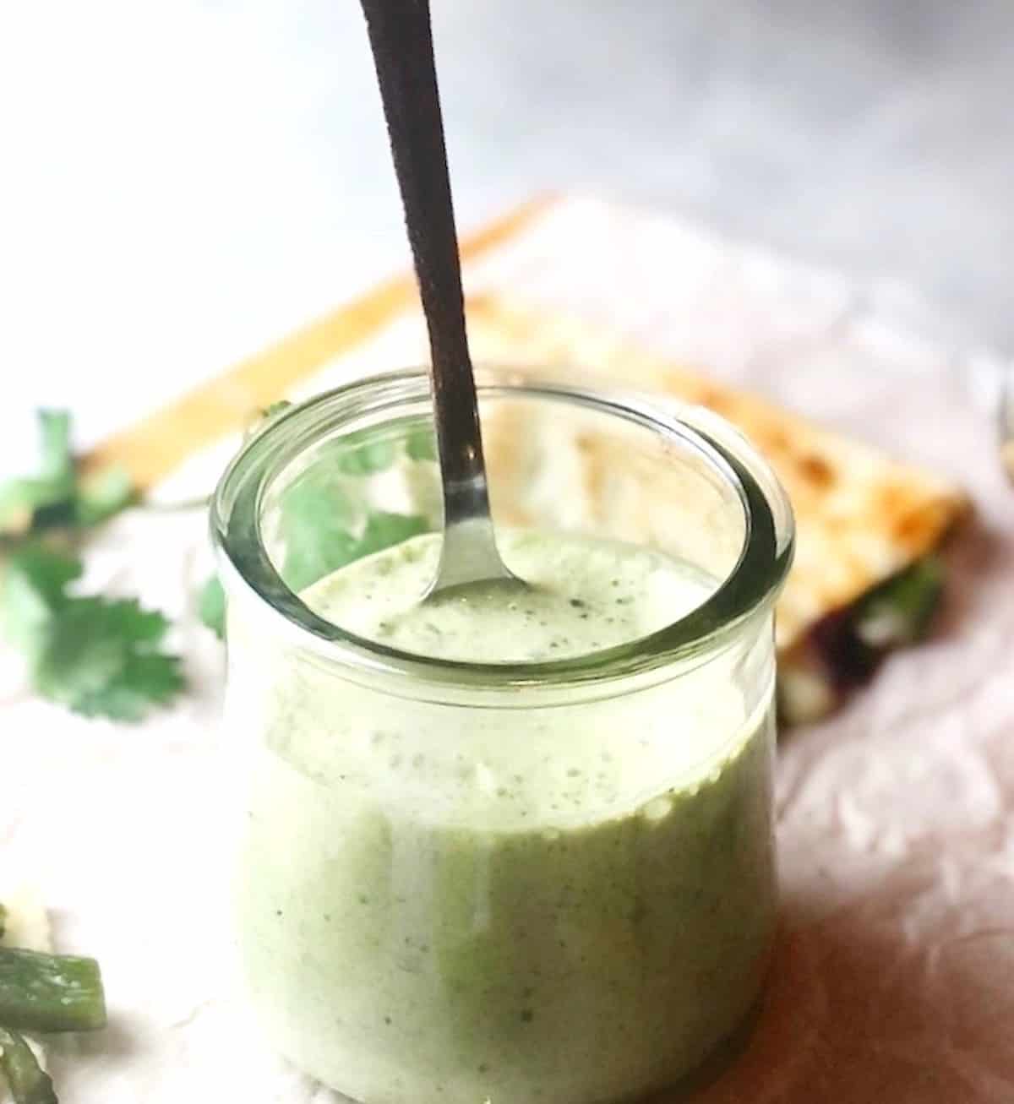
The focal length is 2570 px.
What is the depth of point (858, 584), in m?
0.443
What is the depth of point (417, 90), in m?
0.305
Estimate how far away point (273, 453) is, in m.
0.344
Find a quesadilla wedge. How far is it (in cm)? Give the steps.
Position in the image: (816, 468)
Opposite edges: (471, 309), (931, 614)
Size in the image = √((931 − 471)² + (614 − 309)²) = 552 px
Real size ≈ 9.8 cm
Distance = focal length × real size / size in the image = 2570 × 9.8 / 552 = 45.6 cm
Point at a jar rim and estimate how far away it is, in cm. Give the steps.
Position in the image: (554, 672)
Opposite edges: (210, 518), (793, 545)
Size in the image = √((793 − 210)² + (545 − 518)²) = 584 px
Real size ≈ 7.5 cm
Distance = focal length × real size / size in the image = 2570 × 7.5 / 584 = 33.0 cm
